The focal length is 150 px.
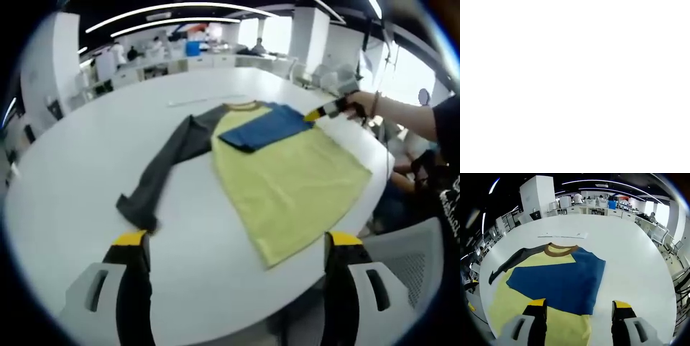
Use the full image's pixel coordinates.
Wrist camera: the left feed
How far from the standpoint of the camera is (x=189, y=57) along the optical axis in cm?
170.8

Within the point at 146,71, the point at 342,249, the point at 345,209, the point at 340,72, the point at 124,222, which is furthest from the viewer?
the point at 146,71

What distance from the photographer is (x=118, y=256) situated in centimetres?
5.9

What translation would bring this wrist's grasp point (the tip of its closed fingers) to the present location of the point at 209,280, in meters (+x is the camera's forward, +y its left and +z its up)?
(0.023, 0.029, -0.082)

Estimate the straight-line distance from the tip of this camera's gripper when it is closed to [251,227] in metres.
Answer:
0.09

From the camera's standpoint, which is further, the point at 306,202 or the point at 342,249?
the point at 306,202

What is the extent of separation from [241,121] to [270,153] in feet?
0.43

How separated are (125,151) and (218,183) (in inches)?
9.56

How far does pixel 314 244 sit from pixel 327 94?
482.7 centimetres

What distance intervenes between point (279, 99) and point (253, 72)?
0.54 m

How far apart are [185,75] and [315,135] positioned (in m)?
0.82

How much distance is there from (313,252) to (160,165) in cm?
28.7

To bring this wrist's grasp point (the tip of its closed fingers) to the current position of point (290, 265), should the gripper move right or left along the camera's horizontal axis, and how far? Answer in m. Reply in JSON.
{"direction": "right", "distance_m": 0.074}

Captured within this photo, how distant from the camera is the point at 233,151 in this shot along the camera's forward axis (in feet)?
0.99

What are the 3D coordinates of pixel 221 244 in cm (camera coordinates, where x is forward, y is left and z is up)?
(18.2, 2.0, -9.6)

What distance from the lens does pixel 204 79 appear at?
688mm

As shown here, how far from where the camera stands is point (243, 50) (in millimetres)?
2145

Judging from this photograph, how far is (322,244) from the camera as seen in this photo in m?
0.18

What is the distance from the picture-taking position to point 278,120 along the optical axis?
0.41 m

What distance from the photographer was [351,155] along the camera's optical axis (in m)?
0.34

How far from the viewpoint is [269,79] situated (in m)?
0.80

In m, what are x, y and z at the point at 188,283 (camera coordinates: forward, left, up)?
(0.141, 0.057, -0.137)

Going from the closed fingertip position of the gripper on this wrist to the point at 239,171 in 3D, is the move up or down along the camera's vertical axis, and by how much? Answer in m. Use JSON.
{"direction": "up", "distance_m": 0.048}

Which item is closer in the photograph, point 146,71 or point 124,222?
point 124,222

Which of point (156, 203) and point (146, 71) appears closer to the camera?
point (156, 203)

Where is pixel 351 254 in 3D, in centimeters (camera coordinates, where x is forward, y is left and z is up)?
(6.2, -7.0, -5.1)

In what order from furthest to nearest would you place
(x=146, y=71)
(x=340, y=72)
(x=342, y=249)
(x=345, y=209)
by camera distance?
(x=146, y=71) → (x=340, y=72) → (x=345, y=209) → (x=342, y=249)
